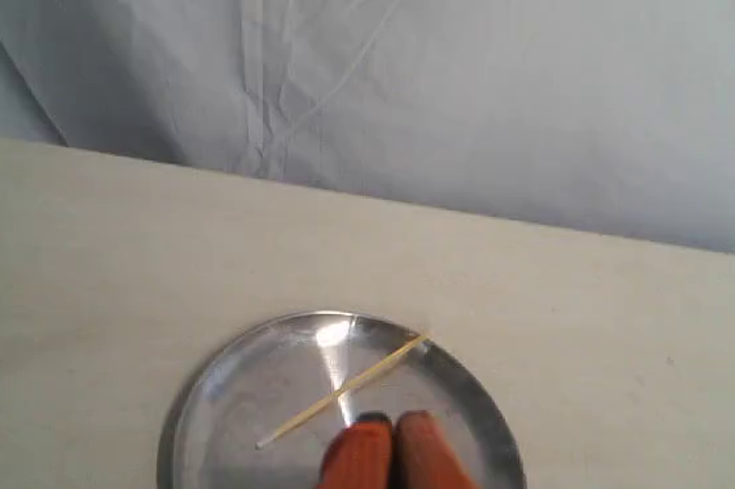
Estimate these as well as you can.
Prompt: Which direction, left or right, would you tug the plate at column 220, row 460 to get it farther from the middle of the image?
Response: Left

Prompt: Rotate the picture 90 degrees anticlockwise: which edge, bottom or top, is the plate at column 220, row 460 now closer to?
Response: Bottom

